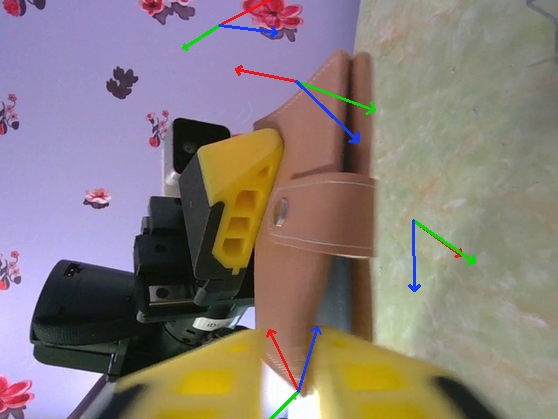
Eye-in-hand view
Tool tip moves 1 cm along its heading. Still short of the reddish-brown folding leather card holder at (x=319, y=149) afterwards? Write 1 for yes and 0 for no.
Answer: 1
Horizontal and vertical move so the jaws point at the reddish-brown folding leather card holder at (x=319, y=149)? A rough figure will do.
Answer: 1 cm right / 5 cm up
